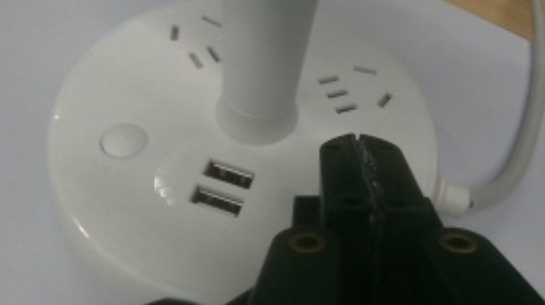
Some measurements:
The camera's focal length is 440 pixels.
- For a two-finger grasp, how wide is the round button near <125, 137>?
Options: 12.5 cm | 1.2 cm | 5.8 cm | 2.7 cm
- 1.2 cm
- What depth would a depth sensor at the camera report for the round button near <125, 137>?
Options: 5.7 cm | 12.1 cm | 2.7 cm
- 12.1 cm
